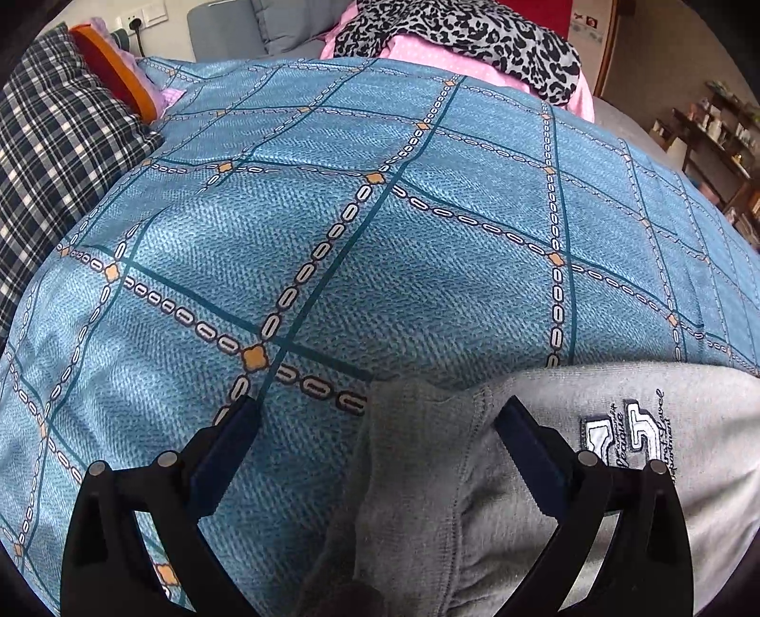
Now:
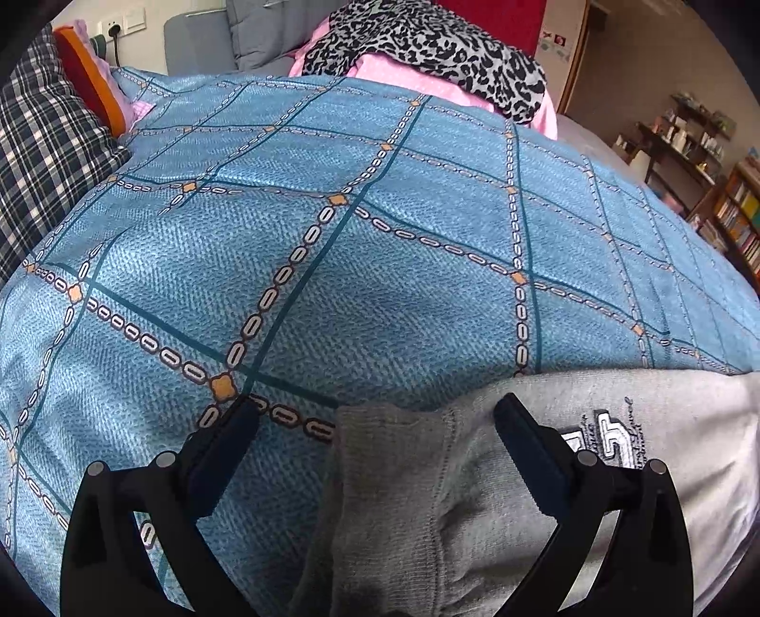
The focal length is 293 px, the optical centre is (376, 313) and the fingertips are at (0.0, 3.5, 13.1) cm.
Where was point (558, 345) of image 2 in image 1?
[593, 329]
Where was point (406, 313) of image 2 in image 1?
[443, 290]
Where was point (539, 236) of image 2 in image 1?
[577, 218]
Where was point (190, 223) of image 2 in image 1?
[227, 203]
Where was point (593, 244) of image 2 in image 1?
[630, 229]
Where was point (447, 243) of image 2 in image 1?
[485, 222]
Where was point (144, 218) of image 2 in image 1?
[180, 198]
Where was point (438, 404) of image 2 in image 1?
[471, 382]
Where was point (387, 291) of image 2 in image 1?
[425, 267]
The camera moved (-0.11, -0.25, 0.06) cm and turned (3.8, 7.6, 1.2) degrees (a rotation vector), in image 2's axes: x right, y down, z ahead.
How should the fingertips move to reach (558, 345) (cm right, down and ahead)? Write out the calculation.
Match in image 1: (593, 329)
Lens distortion: too large to triangulate
Estimated depth ≈ 15.2 cm
Right of the camera ≈ 11.0 cm
Down from the camera ≈ 1.9 cm
From the fingertips = (right, down, depth) - fingertips = (11.0, 1.9, 15.2) - (0.0, 3.5, 13.1) = (11.0, -1.6, 2.1) cm
If I closed now, would that point be between the fingertips? no
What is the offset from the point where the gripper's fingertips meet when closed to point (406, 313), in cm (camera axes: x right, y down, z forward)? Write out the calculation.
Match in image 1: (443, 290)
Lens distortion: small
Without the rotation = (443, 290) rotated by (-3.8, -7.6, -1.2) degrees = (403, 309)
Parallax in y = 309 - 313 = -4 px, too small to triangulate
Estimated depth ≈ 14.7 cm
Right of the camera = (x - centre x) · depth / focal length = (406 - 376) · 14.7 / 293 = 1.5 cm
Down from the camera = (y - centre y) · depth / focal length = (313 - 313) · 14.7 / 293 = 0.0 cm
From the fingertips = (right, down, depth) - fingertips = (1.5, 0.0, 14.7) - (0.0, 3.5, 13.1) = (1.5, -3.5, 1.6) cm
If I closed now, would that point be between the fingertips? no
